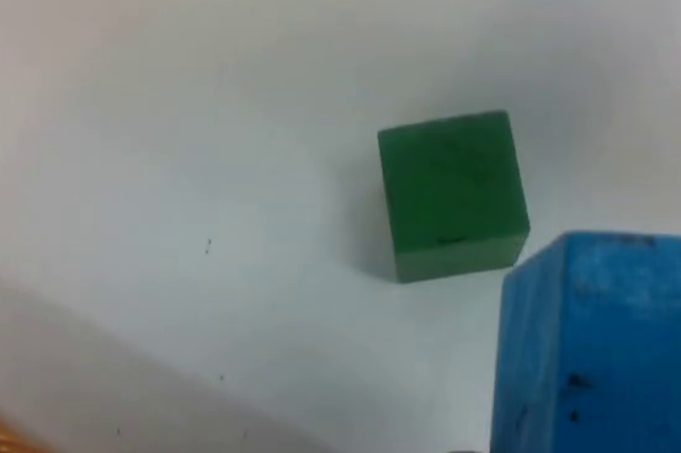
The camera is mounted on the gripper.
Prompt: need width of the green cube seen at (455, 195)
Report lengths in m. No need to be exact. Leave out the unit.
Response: 0.05

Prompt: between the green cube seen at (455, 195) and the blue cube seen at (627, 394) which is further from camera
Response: green cube

